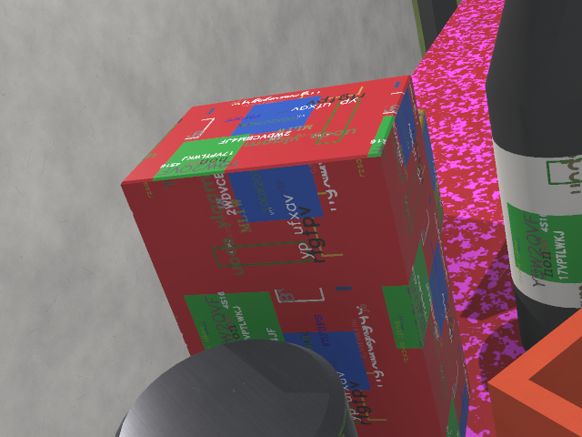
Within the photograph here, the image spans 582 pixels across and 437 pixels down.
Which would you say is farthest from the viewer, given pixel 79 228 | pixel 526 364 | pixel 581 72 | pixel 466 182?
pixel 79 228

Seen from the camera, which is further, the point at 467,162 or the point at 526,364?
the point at 467,162

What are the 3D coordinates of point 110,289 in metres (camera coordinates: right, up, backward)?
(-0.164, -0.065, -0.687)

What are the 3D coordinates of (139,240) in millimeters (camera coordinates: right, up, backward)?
(-145, -21, -724)

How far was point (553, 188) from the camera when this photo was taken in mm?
308

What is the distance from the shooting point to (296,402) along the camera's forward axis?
22.4 centimetres

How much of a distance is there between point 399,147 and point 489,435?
0.152 meters

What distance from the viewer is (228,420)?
0.737ft

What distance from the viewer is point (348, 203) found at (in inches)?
9.69

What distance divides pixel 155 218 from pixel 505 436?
0.146 meters

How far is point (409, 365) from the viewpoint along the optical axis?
0.904ft

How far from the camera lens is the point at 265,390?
23.2cm

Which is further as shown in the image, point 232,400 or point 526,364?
point 526,364

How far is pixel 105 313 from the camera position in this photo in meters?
0.680

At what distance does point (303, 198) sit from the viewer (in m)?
0.250

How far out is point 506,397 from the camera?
254 mm

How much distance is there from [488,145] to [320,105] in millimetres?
329

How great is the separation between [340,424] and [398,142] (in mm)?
98

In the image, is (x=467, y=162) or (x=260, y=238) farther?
(x=467, y=162)

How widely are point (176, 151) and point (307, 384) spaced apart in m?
0.102

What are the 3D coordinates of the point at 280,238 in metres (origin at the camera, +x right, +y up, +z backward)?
(-0.004, -0.007, -0.261)

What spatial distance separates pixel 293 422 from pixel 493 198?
13.04 inches

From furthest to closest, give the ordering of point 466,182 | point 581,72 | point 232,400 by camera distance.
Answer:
point 466,182 → point 581,72 → point 232,400
